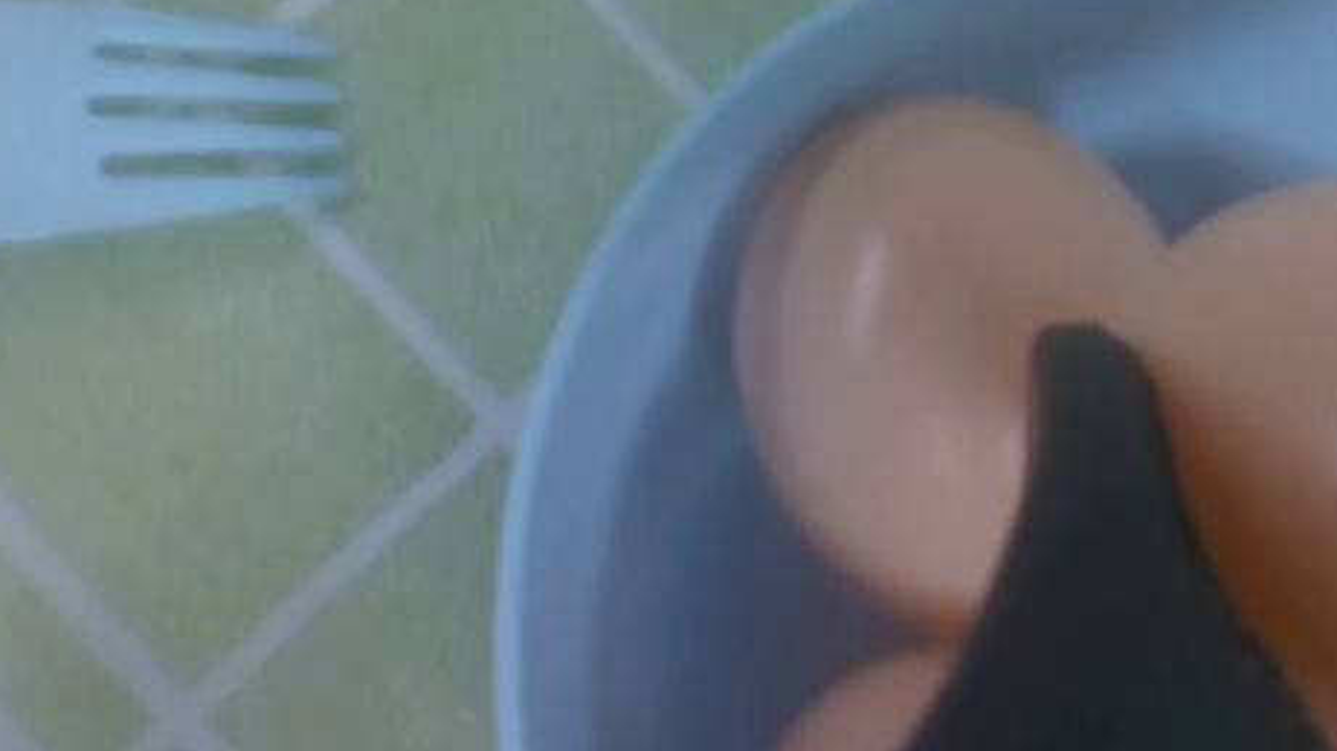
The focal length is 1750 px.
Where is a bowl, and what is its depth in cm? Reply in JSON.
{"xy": [616, 366], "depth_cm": 16.4}
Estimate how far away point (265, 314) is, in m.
0.194
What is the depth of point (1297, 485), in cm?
10.5
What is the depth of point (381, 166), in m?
0.202
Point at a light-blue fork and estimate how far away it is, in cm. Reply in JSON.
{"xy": [123, 117], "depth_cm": 19.2}
